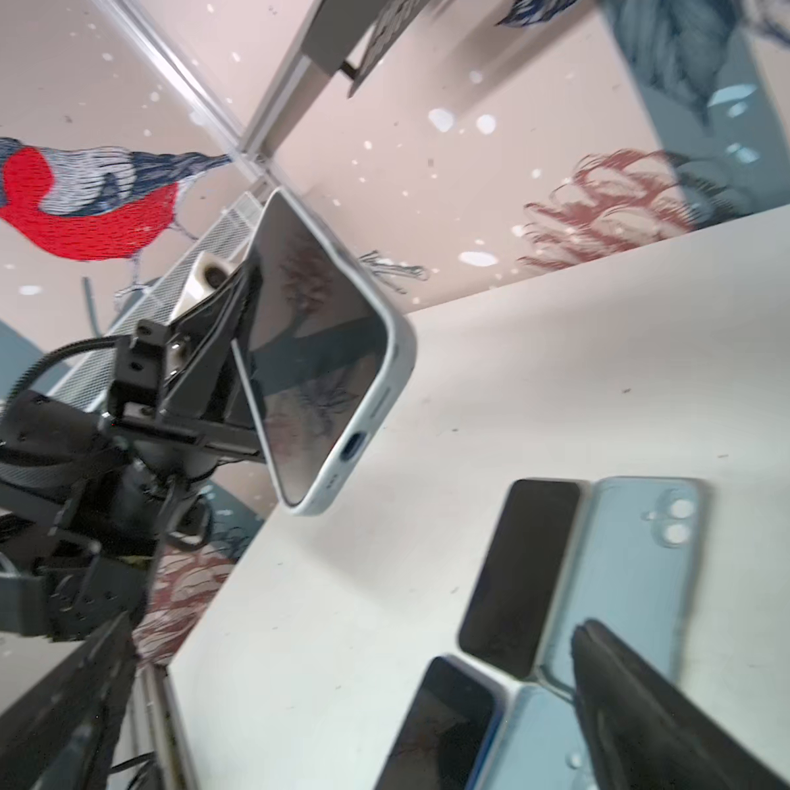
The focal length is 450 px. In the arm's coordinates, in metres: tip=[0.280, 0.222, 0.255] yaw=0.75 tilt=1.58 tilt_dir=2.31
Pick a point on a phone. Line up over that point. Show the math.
Phone: pixel (444, 738)
Going straight down, the gripper lands: below the picture
Gap right in the picture ≈ -0.114 m
Gap up in the picture ≈ 0.115 m
Picture right, in the arm's axes = (cos(yaw), sin(yaw)) = (cos(0.75), sin(0.75)) = (0.732, 0.682)
Picture up, in the arm's axes = (-sin(yaw), cos(yaw)) = (-0.682, 0.732)
Move = gap right * picture right + gap up * picture up = -0.114 * (0.732, 0.682) + 0.115 * (-0.682, 0.732) = (-0.162, 0.006) m
Goal = tip + move = (0.280, 0.222) + (-0.162, 0.006) = (0.118, 0.228) m
Distance to move = sqrt((-0.162)^2 + 0.006^2) = 0.162 m
Lined up before moving (within 0.02 m)? 0.162 >= 0.02, so no
